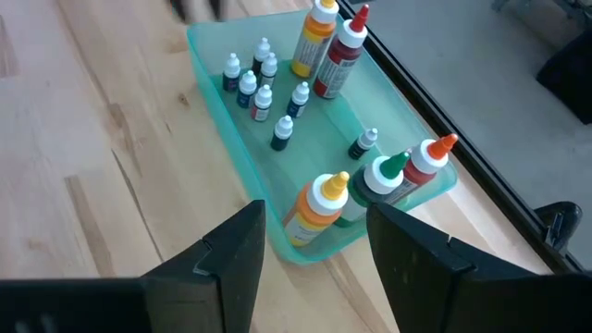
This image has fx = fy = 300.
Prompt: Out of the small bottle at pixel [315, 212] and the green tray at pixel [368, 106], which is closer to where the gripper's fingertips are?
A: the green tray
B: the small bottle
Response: B

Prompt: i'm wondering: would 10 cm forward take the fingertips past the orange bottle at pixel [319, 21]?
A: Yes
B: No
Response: B

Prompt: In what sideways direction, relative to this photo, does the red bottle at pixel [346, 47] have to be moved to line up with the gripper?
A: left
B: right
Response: A

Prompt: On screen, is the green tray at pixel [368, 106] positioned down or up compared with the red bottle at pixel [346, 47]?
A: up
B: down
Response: B

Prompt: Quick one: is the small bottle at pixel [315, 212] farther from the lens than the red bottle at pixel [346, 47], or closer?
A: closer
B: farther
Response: A

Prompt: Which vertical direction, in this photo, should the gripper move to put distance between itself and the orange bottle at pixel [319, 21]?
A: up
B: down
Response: B

